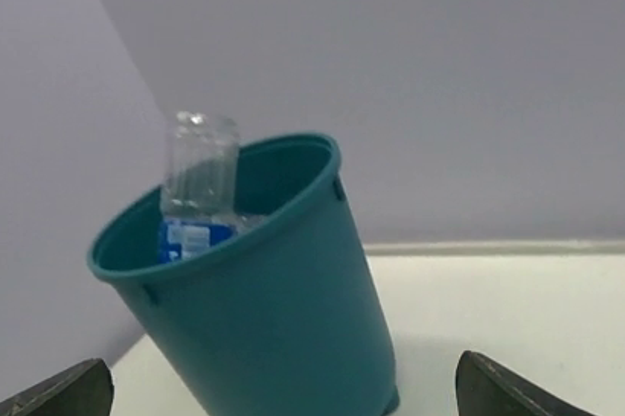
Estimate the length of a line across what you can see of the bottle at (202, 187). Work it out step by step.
Physical size ≈ 6.1 cm
Opposite edges: (162, 186), (234, 188)
Apparent size = sqrt((234 - 162)^2 + (188 - 186)^2) = 72 px
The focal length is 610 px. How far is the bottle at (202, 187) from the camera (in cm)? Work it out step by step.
Depth = focal length * physical size / apparent size = 610 * 6.1 / 72 = 51.7 cm
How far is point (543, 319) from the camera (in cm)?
64.2
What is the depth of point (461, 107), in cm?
72.6
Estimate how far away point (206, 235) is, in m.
0.504
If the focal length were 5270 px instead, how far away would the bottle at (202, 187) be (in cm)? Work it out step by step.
Depth = focal length * physical size / apparent size = 5270 * 6.1 / 72 = 446.5 cm
